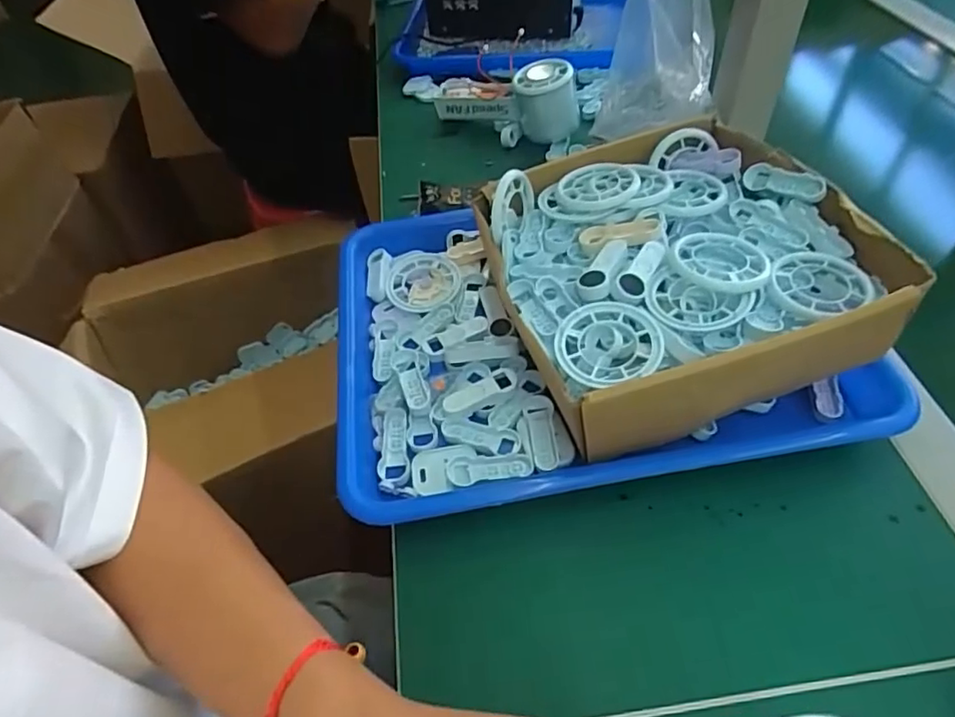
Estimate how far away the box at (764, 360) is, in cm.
37.9
